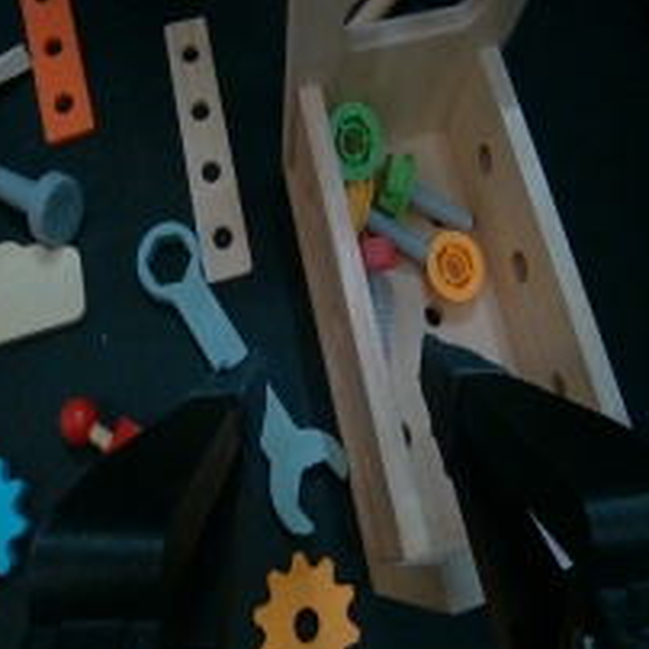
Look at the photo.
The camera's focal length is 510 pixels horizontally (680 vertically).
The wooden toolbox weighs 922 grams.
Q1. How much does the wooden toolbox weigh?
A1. The wooden toolbox weighs 922 grams.

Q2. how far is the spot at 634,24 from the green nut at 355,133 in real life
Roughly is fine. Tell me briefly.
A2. ~27 centimetres

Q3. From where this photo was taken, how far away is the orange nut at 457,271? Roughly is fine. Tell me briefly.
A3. 30 centimetres, roughly.

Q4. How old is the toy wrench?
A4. Can't tell from the photo

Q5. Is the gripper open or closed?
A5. Open

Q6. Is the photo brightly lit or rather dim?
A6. Rather dim

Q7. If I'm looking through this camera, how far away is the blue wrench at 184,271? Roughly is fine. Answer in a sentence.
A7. I'd estimate 30 centimetres.

